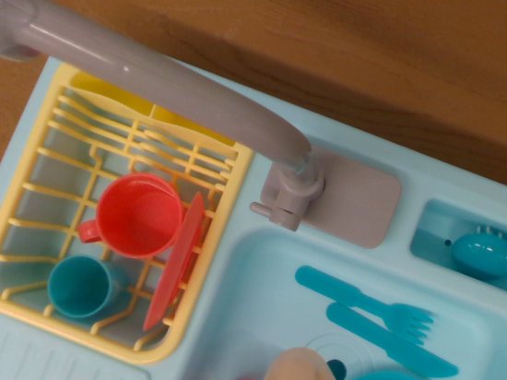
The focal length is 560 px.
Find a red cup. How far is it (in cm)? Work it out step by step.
Pixel: (140, 212)
Edges: (120, 253), (147, 174)
Size in pixels = sqrt((147 - 120)**2 + (253 - 174)**2) = 83 px
Actual size ~ 5.8 cm
Distance from the camera = focal length * actual size / size in pixels = 560 * 5.8 / 83 = 39.1 cm
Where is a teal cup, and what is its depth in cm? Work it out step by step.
Pixel: (85, 286)
Edges: (48, 286), (126, 286)
Size in pixels = 126 - 48 = 78 px
Actual size ~ 5.3 cm
Distance from the camera = focal length * actual size / size in pixels = 560 * 5.3 / 78 = 38.1 cm
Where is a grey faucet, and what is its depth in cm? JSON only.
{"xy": [35, 25], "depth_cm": 19.0}
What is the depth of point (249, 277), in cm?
43.0
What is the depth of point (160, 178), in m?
0.39
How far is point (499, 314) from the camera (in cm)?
36.8
